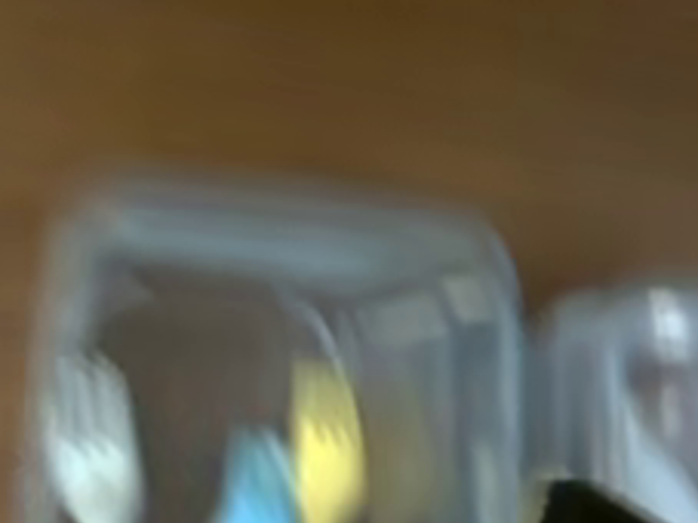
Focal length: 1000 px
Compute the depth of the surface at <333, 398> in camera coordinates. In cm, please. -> about 37.9 centimetres
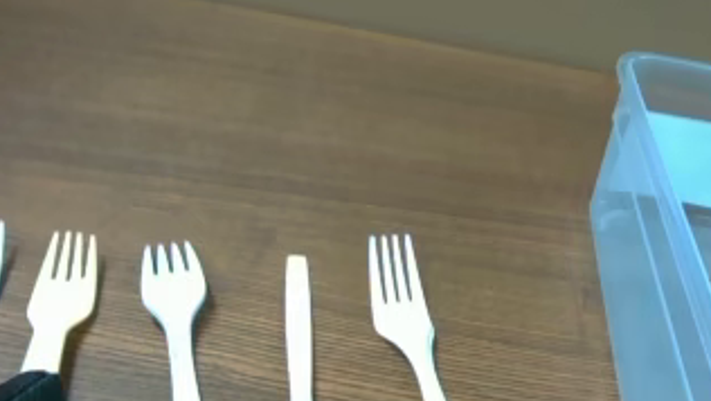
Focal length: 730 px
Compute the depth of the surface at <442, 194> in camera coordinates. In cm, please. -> about 43.4 centimetres
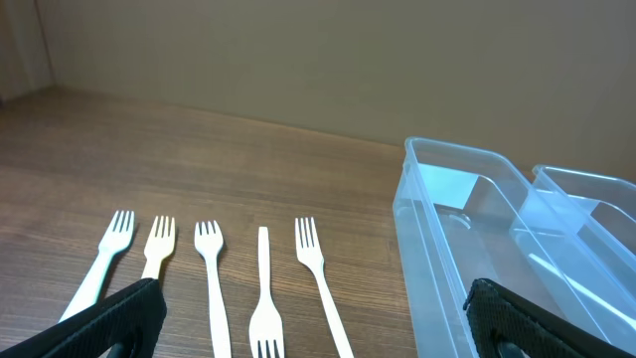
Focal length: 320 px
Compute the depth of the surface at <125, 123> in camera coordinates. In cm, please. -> about 52.9 centimetres
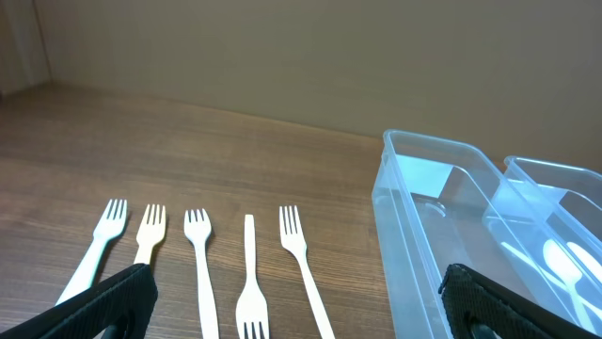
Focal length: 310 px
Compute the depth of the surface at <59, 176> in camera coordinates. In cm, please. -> about 37.3 centimetres
